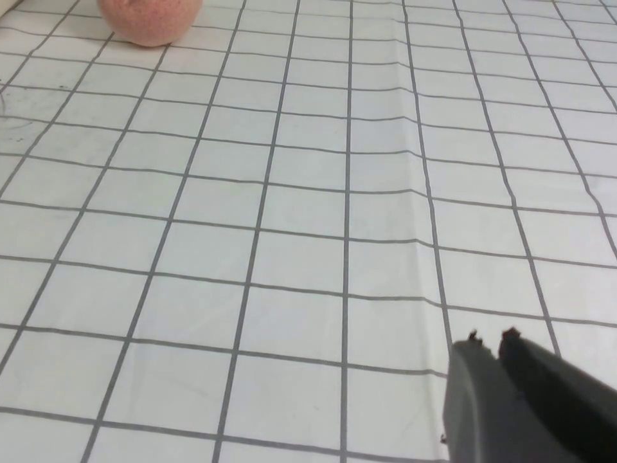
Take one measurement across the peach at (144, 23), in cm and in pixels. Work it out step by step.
Actual size: about 6.1 cm
Edges: (107, 23), (191, 23)
Size in the image = 191 - 107 = 84 px
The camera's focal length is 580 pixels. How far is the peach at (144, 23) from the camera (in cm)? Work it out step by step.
Distance = focal length * actual size / size in the image = 580 * 6.1 / 84 = 42.1 cm
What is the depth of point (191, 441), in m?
0.22
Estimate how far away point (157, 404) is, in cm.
23.2
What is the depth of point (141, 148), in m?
0.35
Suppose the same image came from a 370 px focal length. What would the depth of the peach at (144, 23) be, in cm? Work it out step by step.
Distance = focal length * actual size / size in the image = 370 * 6.1 / 84 = 26.9 cm
